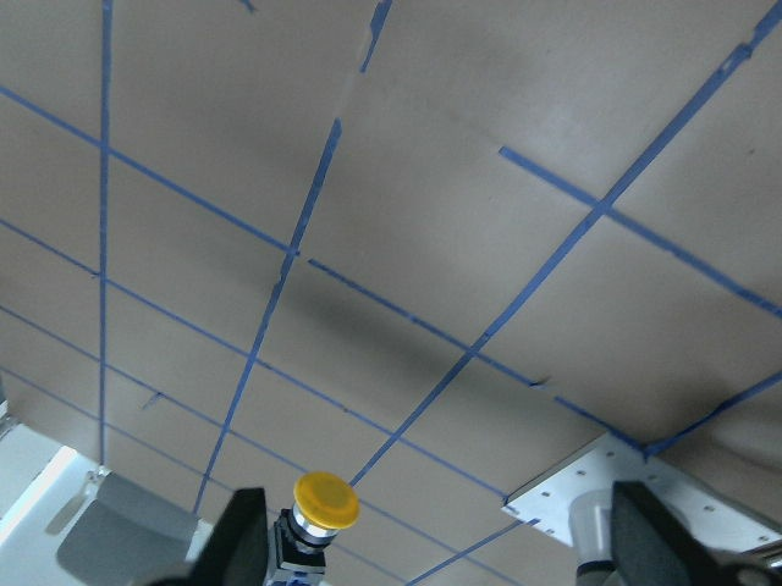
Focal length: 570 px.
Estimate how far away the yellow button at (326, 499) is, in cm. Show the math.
Actual size: about 4.6 cm
Edges: (326, 473), (326, 528)
Size in pixels = 528 - 473 = 55 px
Distance from the camera = focal length * actual size / size in pixels = 570 * 4.6 / 55 = 47.7 cm
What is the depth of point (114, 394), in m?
1.049
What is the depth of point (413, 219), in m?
0.568
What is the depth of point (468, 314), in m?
0.629
